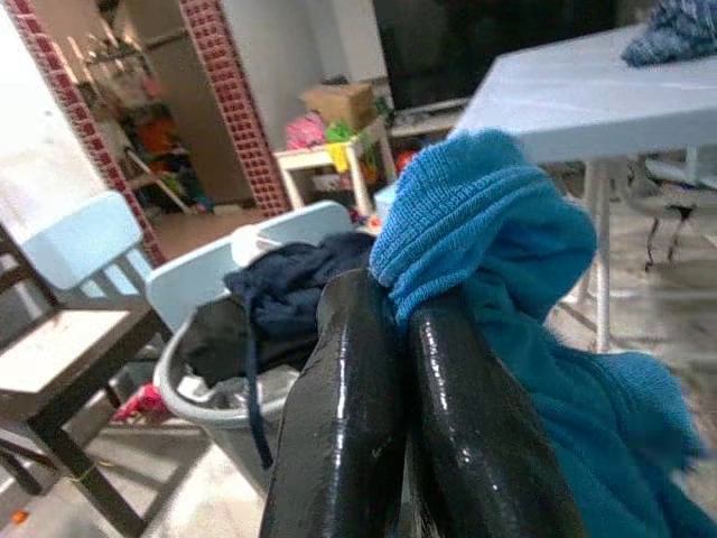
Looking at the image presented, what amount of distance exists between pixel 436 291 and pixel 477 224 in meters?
0.01

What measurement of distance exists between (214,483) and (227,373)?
2.583 ft

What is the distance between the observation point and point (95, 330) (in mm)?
1086

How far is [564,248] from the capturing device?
9.7 centimetres

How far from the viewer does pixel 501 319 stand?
95 millimetres

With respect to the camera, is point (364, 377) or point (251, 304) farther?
point (251, 304)

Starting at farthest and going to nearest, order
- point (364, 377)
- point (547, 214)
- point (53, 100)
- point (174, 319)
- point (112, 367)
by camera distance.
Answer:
point (53, 100) > point (112, 367) > point (174, 319) > point (547, 214) > point (364, 377)

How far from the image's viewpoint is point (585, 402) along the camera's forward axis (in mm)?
110

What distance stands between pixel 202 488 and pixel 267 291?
0.84m

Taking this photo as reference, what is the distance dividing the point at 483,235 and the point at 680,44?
771 mm

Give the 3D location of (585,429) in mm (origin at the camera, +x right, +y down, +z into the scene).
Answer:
(49, 35, 100)

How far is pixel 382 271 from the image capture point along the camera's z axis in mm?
82

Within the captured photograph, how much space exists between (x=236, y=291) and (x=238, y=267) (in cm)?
17.8

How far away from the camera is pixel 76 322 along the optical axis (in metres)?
1.15

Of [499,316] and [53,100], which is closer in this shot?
[499,316]

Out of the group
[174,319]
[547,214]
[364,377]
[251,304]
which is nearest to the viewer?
[364,377]

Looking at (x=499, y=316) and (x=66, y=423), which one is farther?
(x=66, y=423)

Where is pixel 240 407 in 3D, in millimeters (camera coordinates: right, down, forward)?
(-134, 152, 503)

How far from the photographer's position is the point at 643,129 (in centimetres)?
50.0

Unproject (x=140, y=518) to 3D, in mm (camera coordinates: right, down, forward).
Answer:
(-525, 590, 1079)

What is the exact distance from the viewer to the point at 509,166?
0.09 m

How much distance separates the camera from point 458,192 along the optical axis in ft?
0.27

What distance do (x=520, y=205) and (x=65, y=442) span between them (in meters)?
1.08
